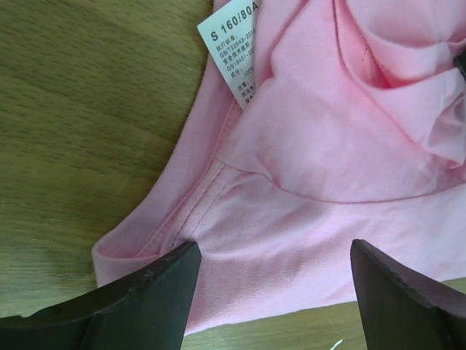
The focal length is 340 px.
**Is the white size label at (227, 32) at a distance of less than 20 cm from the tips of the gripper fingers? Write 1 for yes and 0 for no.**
1

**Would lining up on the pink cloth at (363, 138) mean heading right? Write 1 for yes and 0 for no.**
1

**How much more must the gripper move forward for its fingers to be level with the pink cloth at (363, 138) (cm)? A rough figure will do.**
around 6 cm

